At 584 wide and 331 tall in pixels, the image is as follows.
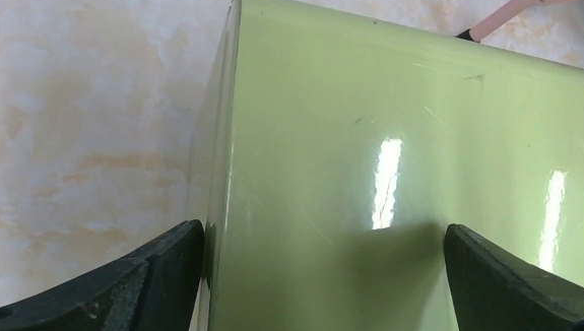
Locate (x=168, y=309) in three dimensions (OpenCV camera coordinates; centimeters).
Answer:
(-3.3, 3.8, 11.7)

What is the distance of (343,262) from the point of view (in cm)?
13.5

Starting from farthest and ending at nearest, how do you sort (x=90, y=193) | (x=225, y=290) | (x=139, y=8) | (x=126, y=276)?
(x=139, y=8) → (x=90, y=193) → (x=225, y=290) → (x=126, y=276)

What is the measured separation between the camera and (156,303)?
110 mm

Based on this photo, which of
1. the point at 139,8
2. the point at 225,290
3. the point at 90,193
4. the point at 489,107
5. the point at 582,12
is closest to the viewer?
the point at 225,290

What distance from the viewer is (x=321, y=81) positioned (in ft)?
0.46

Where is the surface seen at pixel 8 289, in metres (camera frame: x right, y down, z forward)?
(-0.171, 0.076, 0.273)

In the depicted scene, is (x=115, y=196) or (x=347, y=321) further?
(x=115, y=196)

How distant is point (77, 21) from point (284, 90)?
24.8 centimetres

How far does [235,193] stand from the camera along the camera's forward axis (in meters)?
0.13

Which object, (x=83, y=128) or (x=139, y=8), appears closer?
(x=83, y=128)

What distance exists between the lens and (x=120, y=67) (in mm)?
322

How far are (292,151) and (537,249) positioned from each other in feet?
0.32

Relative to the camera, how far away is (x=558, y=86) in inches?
6.40

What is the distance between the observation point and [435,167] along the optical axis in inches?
5.76

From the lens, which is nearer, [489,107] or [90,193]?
[489,107]

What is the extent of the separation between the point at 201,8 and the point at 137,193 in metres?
0.15

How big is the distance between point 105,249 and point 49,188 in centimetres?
5.3

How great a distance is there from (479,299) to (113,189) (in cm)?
25.6

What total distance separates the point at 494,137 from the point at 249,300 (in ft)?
0.33

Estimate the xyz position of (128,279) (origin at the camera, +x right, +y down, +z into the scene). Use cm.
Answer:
(-3.5, 2.5, 9.6)

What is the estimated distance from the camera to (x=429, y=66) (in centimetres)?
15.0

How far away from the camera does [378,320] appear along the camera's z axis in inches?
5.31
